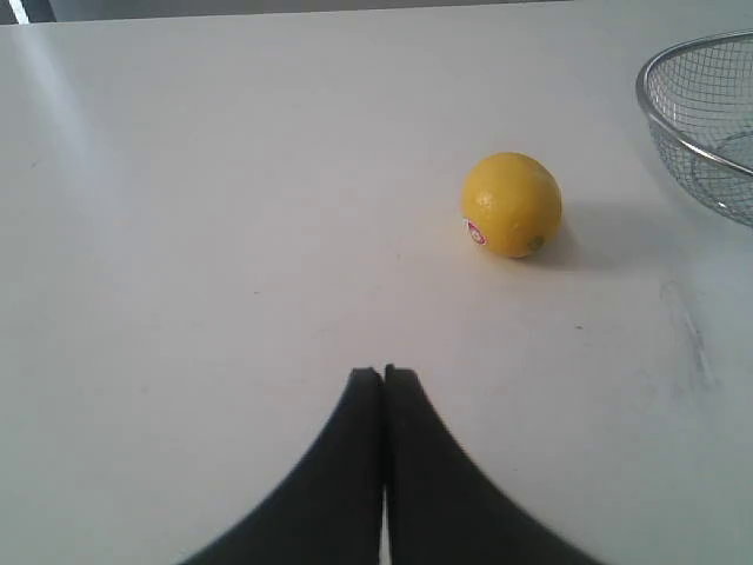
Is the lemon more than 25 mm in width? (Y/N)

Y.

